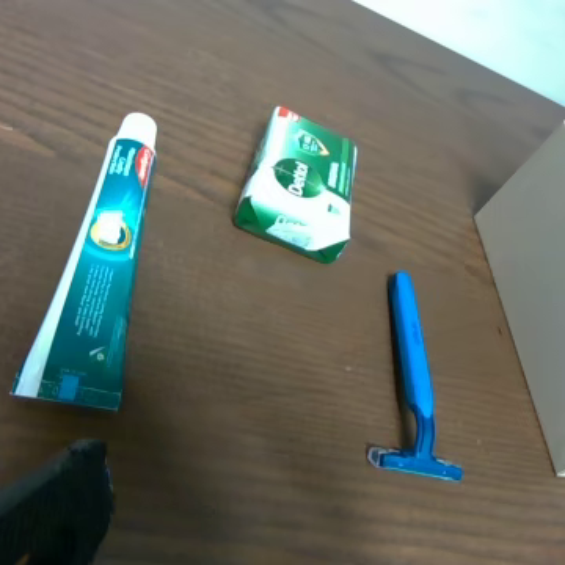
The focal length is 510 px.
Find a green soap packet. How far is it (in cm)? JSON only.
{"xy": [295, 203], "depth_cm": 25.5}
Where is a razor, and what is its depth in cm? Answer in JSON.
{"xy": [413, 462], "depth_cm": 21.7}
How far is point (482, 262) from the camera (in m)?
0.350
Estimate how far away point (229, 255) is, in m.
0.252
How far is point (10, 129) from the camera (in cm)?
23.6
